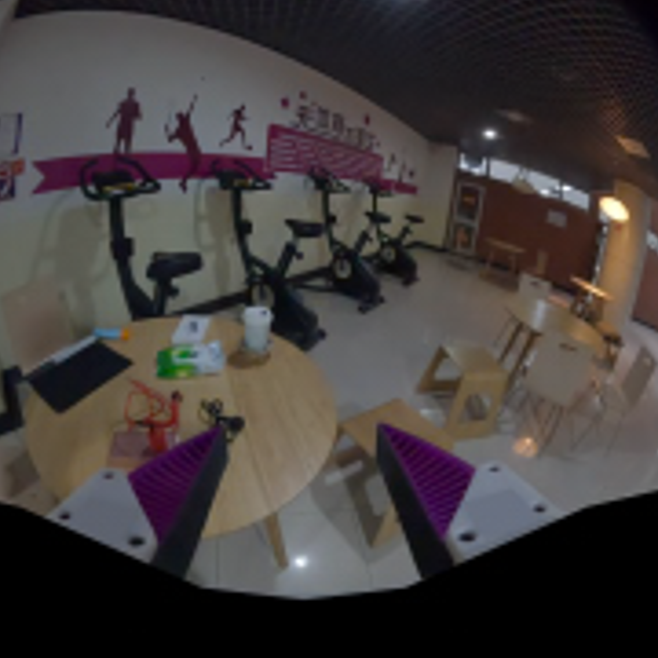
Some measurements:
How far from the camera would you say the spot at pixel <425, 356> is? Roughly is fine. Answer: 9 ft.
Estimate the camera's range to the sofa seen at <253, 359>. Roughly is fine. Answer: No sofa in this image.
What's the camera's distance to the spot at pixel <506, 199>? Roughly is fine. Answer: 21 ft.
